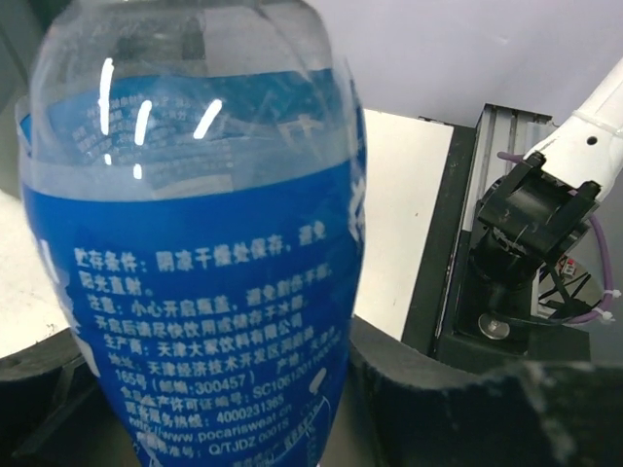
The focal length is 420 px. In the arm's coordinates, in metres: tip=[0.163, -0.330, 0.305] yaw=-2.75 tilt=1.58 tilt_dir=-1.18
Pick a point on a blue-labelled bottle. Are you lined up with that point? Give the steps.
Blue-labelled bottle: pixel (200, 201)
Where the gripper would land if it went straight down: (261, 465)
Error right in the image ≈ 0.003 m
Error up in the image ≈ -0.040 m (measured parallel to the ground, though from here the point appears above the landing spot)
Image right, in the arm's axes = (cos(yaw), sin(yaw)) = (cos(-2.75), sin(-2.75)) = (-0.924, -0.382)
Image up, in the arm's axes = (-sin(yaw), cos(yaw)) = (0.382, -0.924)
Move = error right · image right + error up · image up = 0.003 · (-0.924, -0.382) + (-0.040) · (0.382, -0.924) = (-0.018, 0.036) m
Goal = tip + move = (0.163, -0.330) + (-0.018, 0.036) = (0.145, -0.294) m
Length of the move = √((-0.018)² + 0.036²) = 0.040 m
Lined up (within 0.02 m)? 0.040 ≥ 0.02, so no
